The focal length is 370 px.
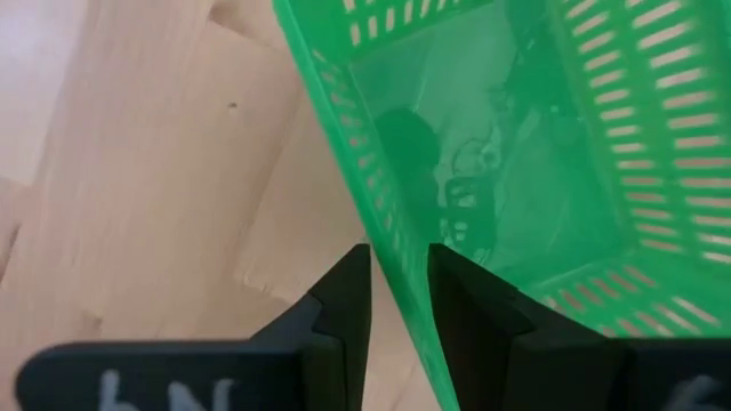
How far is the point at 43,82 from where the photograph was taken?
157 mm

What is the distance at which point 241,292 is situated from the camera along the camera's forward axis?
0.169 m

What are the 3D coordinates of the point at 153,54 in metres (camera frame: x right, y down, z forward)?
(-0.090, -0.065, 0.156)

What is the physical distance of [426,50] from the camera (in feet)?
0.496

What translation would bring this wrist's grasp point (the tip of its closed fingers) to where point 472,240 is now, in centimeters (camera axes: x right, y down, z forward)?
(3.7, -0.4, 5.4)

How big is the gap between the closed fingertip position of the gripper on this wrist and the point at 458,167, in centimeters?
6.7

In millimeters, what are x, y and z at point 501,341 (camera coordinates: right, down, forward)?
(23, 23, 63)

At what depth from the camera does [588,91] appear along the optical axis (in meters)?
0.149

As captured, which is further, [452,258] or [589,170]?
[589,170]

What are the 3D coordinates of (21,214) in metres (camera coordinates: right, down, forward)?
(-0.155, 0.003, 0.165)

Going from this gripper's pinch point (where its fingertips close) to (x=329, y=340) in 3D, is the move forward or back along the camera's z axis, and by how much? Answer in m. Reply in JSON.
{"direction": "back", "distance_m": 0.052}

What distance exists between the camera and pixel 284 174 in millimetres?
161

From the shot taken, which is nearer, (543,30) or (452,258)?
(452,258)

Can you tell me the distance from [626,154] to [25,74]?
0.250 meters

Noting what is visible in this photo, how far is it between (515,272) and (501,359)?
4.39 inches

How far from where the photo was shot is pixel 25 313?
6.70 inches

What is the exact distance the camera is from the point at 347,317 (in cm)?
6.7

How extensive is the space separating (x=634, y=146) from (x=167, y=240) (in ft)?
0.645

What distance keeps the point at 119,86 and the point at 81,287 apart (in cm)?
9.3

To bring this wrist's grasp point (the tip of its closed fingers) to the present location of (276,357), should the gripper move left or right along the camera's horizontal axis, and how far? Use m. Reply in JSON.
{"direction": "left", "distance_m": 0.019}

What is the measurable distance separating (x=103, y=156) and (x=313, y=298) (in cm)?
14.4

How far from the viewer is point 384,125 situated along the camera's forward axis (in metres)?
0.155

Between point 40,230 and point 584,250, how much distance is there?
9.64 inches

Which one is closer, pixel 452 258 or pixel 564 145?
pixel 452 258

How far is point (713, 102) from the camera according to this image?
10.7 centimetres
